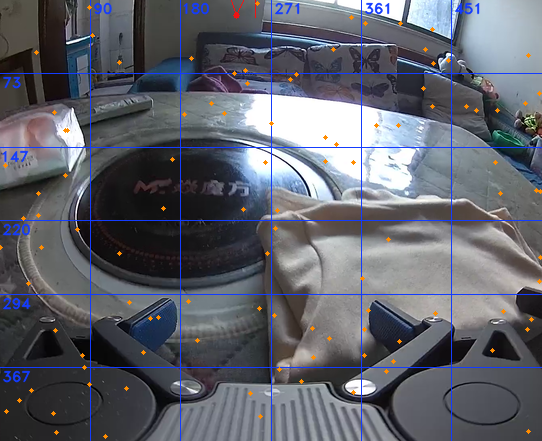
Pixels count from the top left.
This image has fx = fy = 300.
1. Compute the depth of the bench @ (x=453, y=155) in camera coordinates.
About 17.3 inches from the camera.
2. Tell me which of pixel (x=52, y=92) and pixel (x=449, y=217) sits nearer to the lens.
Pixel (x=449, y=217) is closer.
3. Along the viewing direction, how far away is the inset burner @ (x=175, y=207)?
Roughly 9.9 inches from the viewpoint.
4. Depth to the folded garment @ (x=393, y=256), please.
It's roughly 7.7 inches from the lens.
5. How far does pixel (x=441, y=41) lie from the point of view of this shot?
That's 89.1 inches.
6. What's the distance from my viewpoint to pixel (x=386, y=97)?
Looks like 68.4 inches.
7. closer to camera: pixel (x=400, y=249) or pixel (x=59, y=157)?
Pixel (x=400, y=249).
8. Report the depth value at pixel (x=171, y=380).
Looks like 2.5 inches.
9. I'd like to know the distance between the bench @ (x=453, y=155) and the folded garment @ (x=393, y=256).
About 14.3 inches.
